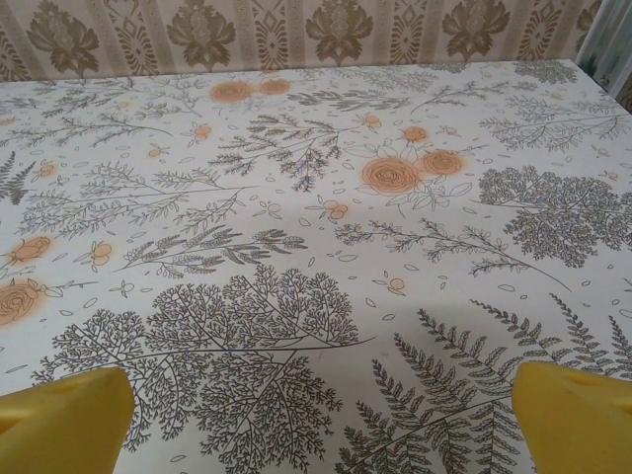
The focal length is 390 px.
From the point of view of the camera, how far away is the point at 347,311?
20.0 cm

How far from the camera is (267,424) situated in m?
0.164

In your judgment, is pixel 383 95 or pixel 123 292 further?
pixel 383 95

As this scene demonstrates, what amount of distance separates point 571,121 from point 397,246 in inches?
8.16

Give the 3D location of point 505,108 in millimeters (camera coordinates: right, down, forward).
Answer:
(160, -111, 330)

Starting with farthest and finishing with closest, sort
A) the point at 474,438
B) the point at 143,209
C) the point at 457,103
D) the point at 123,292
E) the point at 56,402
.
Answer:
the point at 457,103
the point at 143,209
the point at 123,292
the point at 474,438
the point at 56,402

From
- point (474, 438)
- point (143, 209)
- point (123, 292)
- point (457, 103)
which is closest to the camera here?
point (474, 438)

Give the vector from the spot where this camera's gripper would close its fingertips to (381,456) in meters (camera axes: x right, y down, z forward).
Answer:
(0.024, 0.054, 0.062)

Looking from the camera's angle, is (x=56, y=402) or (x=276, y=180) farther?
(x=276, y=180)

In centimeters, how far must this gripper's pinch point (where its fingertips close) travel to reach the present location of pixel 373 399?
8.9

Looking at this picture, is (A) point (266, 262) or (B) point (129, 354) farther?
(A) point (266, 262)

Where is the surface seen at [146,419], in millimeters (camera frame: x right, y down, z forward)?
(-75, 79, 166)

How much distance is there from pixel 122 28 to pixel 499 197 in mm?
388

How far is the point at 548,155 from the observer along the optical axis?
0.285m

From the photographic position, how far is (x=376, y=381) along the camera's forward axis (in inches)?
6.91

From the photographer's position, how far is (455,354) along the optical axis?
0.603 ft

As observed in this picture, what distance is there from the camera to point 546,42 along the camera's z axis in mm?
408

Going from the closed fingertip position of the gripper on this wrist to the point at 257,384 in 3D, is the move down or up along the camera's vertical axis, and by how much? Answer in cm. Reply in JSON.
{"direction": "down", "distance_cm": 3.2}

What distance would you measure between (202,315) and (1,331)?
0.104 m

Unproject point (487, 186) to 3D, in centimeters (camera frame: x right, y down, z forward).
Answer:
(11.6, -3.5, 26.4)

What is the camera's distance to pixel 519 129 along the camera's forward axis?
0.307 m

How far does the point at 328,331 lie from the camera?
0.193 metres

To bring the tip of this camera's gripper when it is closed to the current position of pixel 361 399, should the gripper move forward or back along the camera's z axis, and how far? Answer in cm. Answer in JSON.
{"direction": "forward", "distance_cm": 7.7}

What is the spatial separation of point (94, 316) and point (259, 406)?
103 mm

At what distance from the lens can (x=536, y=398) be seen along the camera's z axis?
0.278 feet

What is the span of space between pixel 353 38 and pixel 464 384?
0.356 meters

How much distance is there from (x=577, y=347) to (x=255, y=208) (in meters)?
0.194
